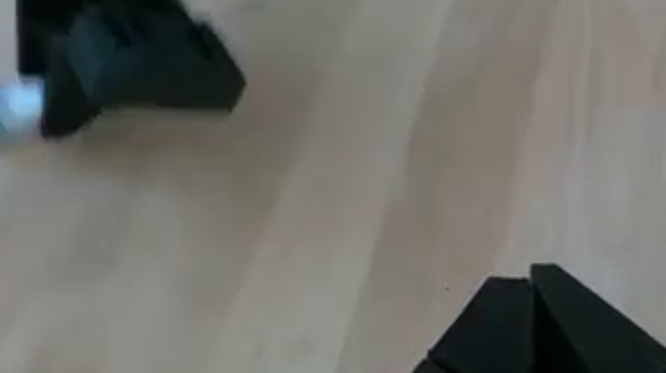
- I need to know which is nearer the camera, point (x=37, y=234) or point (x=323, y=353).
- Point (x=323, y=353).
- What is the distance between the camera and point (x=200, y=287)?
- ~295 millimetres.
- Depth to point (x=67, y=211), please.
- ~338 millimetres.
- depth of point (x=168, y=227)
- ~316 millimetres.
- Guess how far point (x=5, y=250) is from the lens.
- ~337 millimetres.
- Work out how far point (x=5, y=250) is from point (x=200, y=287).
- ~96 millimetres.
